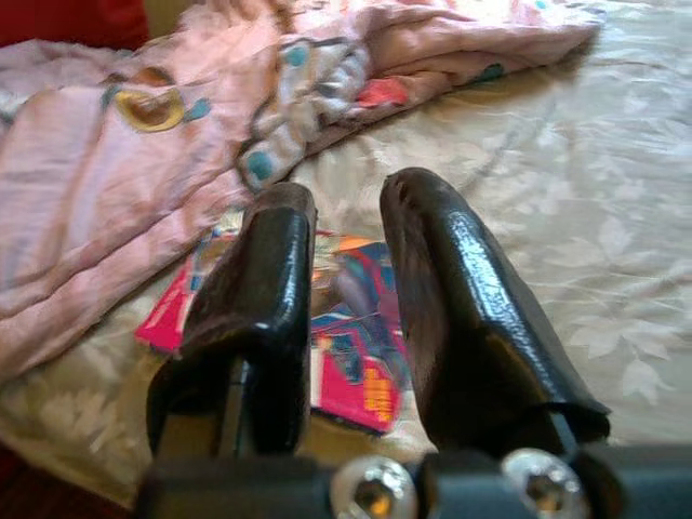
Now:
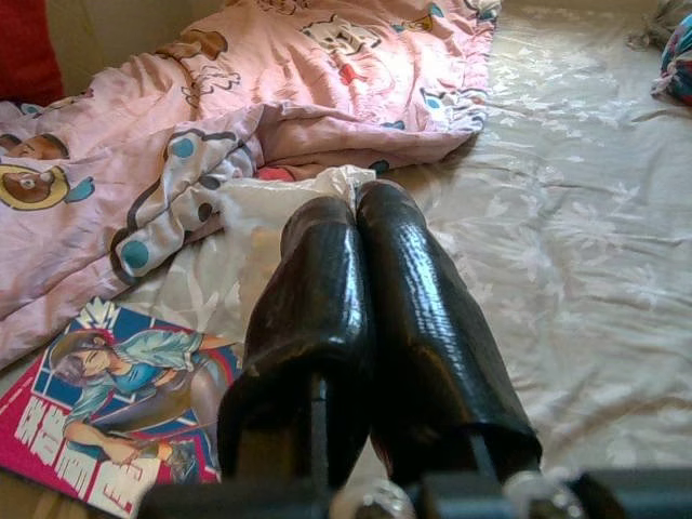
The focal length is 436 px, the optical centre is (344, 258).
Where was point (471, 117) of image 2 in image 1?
[592, 11]
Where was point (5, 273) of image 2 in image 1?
[144, 186]
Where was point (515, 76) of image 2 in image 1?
out of view
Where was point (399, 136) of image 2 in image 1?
[519, 31]
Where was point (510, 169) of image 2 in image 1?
[645, 62]
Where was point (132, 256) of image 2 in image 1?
[257, 168]
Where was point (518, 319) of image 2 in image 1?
[682, 213]
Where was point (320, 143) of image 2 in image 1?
[432, 46]
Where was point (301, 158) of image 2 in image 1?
[411, 65]
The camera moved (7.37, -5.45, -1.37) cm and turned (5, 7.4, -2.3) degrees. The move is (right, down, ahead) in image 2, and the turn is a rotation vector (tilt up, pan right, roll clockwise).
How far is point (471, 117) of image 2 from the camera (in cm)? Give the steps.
In image 1: (592, 11)
Lens distortion: small
With the camera's turn undone = (592, 11) rotated by (-5, -7.4, 2.3) degrees = (522, 80)
Disparity in x = 522 − 471 = 51 px
Pixels from centre = 522 − 344 = 178 px
Depth = (focal length × move right − pixels from centre × move ahead) ÷ disparity = (436 × 7.37 − 178 × (-1.37)) ÷ 51 = (3213.32 − (-243.86)) ÷ 51 = 3457.18 ÷ 51 = 67.8 cm
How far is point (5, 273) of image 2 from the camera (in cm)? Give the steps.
In image 1: (144, 186)
Lens distortion: small
With the camera's turn undone = (144, 186) rotated by (-5, -7.4, 2.3) degrees = (77, 211)
Disparity in x = 77 − 5 = 72 px
Pixels from centre = 77 − 344 = -267 px
Depth = (focal length × move right − pixels from centre × move ahead) ÷ disparity = (436 × 7.37 − (-267) × (-1.37)) ÷ 72 = (3213.32 − 365.79) ÷ 72 = 2847.53 ÷ 72 = 39.5 cm
